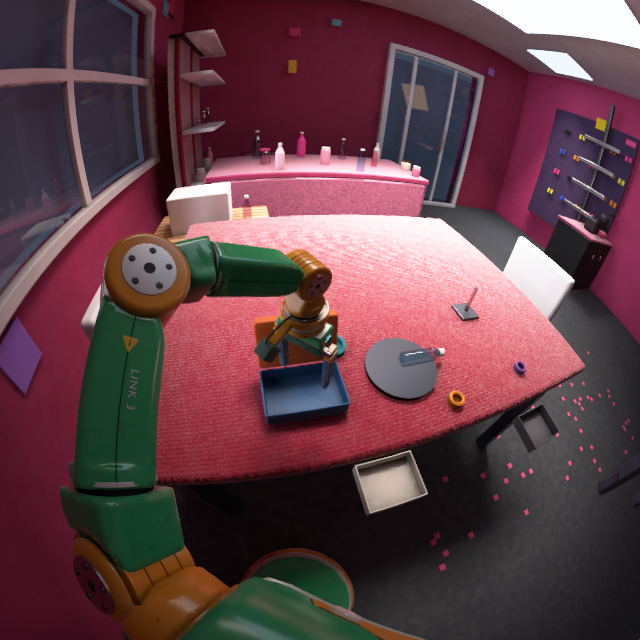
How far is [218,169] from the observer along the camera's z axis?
1996 mm

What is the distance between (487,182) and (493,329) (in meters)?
4.850

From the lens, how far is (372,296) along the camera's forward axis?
91.1cm

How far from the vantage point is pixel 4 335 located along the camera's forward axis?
46.9 centimetres

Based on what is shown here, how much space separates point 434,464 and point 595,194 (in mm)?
3950

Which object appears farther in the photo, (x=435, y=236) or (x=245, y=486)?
(x=435, y=236)

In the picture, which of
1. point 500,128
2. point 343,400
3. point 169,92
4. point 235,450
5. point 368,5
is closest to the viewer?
point 235,450

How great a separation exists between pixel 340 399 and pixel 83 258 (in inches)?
51.22

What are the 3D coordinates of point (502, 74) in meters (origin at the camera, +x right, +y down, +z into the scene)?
(2.991, -4.023, 2.657)

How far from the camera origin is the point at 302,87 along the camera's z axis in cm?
269.4

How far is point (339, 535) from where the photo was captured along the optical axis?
94.0 centimetres

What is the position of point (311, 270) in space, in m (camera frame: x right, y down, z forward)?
(-0.010, -0.057, 0.321)

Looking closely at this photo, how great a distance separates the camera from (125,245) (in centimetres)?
17.0

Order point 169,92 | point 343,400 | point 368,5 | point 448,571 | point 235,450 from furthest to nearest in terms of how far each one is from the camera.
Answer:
1. point 368,5
2. point 169,92
3. point 448,571
4. point 343,400
5. point 235,450

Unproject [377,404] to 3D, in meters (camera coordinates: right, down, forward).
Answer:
(0.131, 0.193, 0.617)

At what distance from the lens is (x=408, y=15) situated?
2034 mm

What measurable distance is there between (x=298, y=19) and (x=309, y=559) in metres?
4.627

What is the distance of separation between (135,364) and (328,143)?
13.051ft

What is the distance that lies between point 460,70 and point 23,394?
17.343ft

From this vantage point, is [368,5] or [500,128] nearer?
[368,5]

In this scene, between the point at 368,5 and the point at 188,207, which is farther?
the point at 368,5

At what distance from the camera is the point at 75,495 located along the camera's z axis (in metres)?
0.099

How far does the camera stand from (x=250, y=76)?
245.3cm
